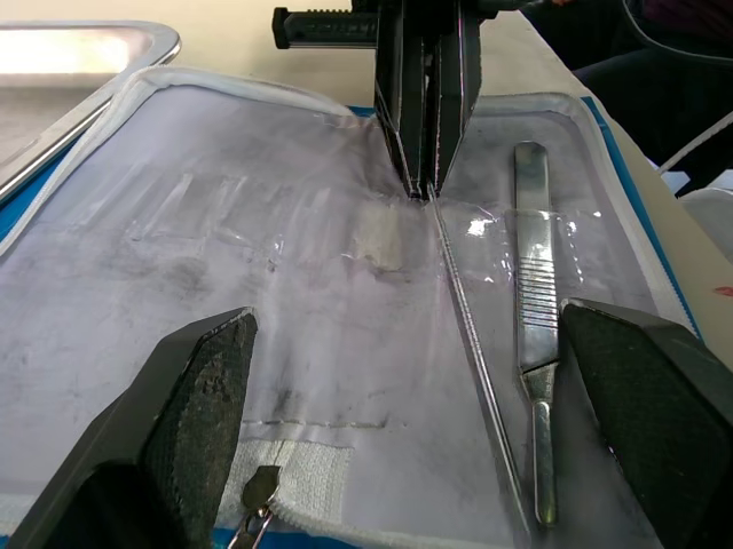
point (506, 319) z-depth	0.105 meters
point (423, 302) depth estimate	0.109 meters
deeper of point (187, 88) and point (631, 241)	point (187, 88)
closest between point (590, 108) and point (629, 302)	point (629, 302)
sensor-to-point (296, 396) distance	0.095 meters
point (296, 396) distance from point (506, 319)	0.050 meters
3D dist point (631, 241) to point (187, 88)	0.167 meters
